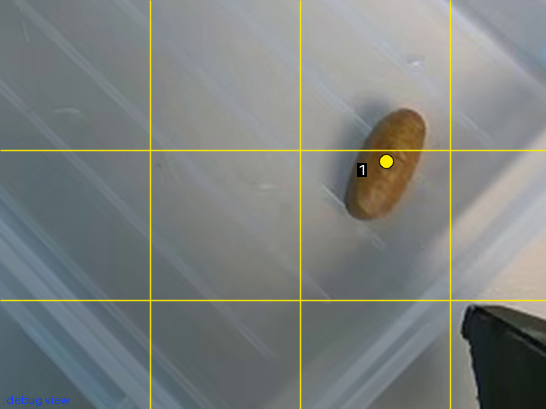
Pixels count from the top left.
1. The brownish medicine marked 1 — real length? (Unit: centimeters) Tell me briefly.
At full length, the brownish medicine marked 1 measures close to 2.0 centimeters.
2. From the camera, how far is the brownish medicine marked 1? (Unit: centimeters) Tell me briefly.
The distance between the lens and the brownish medicine marked 1 is 14.4 centimeters.
